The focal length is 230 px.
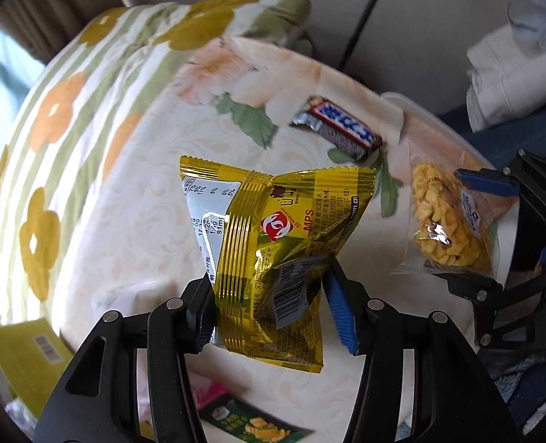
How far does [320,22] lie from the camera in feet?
1.569

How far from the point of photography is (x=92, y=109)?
0.395 meters

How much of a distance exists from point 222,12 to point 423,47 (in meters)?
0.533

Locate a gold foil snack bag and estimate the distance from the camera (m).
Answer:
[272,251], 0.078 m

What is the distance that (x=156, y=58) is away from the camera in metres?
0.346

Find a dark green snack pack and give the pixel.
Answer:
(254, 426)

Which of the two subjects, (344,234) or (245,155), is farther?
(245,155)

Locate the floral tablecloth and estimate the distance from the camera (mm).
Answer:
[121, 207], 177 mm

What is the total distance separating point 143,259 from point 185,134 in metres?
0.117

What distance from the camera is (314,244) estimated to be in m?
0.080

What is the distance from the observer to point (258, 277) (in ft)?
0.258

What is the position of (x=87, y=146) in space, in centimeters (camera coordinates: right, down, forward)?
(-44.8, -16.8, 38.6)

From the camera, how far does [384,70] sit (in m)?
0.543

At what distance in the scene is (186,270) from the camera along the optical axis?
0.562 feet

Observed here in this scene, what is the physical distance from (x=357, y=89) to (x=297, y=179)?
0.138 meters

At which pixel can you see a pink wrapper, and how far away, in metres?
(208, 393), 0.148 metres

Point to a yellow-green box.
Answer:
(25, 358)

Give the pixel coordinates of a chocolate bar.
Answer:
(337, 128)

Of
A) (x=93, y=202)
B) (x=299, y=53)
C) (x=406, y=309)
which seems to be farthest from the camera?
(x=299, y=53)

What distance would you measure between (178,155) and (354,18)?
63.2cm

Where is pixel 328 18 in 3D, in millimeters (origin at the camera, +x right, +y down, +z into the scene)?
(162, -588, 451)

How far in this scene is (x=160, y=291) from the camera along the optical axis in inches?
6.65

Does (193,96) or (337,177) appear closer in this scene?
(337,177)
